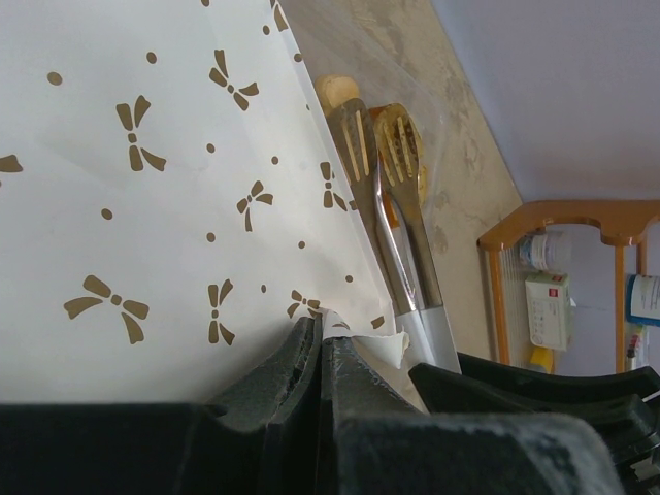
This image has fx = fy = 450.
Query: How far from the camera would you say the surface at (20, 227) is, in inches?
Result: 4.4 in
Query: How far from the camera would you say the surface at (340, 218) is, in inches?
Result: 6.2 in
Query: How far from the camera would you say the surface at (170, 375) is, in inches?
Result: 5.0 in
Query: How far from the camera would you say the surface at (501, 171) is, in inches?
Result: 24.3 in
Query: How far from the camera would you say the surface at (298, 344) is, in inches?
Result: 4.4 in
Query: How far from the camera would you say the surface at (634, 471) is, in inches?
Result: 7.0 in
